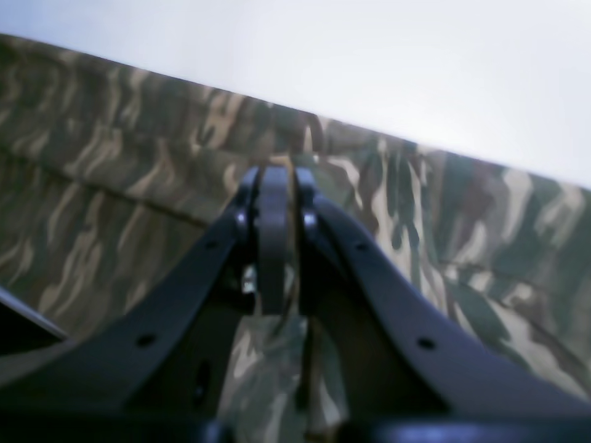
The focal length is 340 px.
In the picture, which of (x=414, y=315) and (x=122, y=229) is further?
(x=122, y=229)

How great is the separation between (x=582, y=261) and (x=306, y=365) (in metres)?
0.169

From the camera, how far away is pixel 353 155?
218 millimetres

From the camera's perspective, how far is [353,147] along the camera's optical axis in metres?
0.223

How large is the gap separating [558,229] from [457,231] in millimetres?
49

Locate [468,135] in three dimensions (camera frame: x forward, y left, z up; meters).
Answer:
(0.227, -0.114, 0.057)

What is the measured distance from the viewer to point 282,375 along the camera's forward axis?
0.234 meters

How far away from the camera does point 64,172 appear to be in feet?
0.985

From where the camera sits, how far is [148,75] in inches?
11.16

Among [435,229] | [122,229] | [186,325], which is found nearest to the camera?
[186,325]

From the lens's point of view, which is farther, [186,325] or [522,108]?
[522,108]

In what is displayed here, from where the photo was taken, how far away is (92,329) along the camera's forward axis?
271 mm

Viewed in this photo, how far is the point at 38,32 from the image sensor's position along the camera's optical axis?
332mm

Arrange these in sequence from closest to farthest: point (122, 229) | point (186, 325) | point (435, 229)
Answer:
point (186, 325) < point (435, 229) < point (122, 229)

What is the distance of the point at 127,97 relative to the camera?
0.293m

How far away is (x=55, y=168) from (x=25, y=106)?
3.31 inches

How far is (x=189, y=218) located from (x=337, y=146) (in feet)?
0.392

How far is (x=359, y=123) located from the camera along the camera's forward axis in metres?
0.243

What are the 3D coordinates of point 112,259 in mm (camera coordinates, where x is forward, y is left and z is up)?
(278, 154, -32)

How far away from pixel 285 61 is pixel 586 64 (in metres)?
0.197

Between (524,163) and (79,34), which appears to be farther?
(79,34)

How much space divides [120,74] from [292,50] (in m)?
0.157

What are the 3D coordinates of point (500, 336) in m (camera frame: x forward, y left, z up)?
(0.186, -0.111, -0.062)
